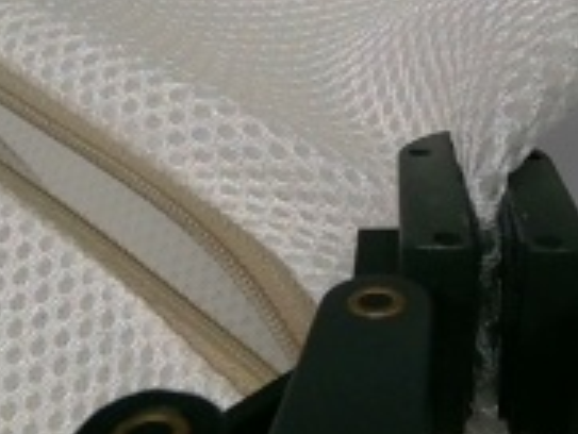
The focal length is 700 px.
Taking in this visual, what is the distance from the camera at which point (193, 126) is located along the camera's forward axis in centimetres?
13.4

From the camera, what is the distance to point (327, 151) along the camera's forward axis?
12.3 cm

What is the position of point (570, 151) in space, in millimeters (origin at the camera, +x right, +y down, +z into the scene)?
(65, -15, 152)

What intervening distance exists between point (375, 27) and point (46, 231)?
85 millimetres

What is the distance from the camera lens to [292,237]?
0.12 m

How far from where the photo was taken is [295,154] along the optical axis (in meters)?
0.12

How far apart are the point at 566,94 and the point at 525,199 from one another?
0.03m

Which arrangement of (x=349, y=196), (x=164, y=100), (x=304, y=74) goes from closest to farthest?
1. (x=349, y=196)
2. (x=164, y=100)
3. (x=304, y=74)

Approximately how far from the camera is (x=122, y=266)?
0.466ft

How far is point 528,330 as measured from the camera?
0.07m

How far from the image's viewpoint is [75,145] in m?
0.16

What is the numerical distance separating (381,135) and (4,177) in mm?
91

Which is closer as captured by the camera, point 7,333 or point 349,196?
point 349,196

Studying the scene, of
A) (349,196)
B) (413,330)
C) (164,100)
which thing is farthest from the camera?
(164,100)

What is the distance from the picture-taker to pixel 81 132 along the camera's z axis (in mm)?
153

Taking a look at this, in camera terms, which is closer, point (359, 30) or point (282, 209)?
point (282, 209)

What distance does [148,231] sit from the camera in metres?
0.14

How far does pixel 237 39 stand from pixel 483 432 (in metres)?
0.12

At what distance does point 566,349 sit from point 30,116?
0.13m

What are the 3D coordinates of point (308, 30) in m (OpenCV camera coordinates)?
(0.005, -0.046, 0.171)

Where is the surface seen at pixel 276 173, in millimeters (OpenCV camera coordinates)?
(-2, -8, 124)

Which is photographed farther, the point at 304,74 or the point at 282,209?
the point at 304,74
